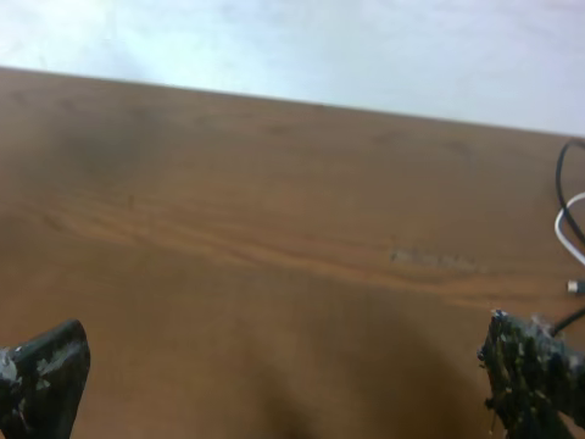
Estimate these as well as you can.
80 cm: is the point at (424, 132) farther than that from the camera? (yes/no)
No
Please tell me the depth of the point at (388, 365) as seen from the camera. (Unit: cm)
25.8
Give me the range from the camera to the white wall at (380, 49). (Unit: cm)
53.2
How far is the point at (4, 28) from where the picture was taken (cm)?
61.3
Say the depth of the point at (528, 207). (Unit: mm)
409
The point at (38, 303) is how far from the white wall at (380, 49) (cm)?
48.9
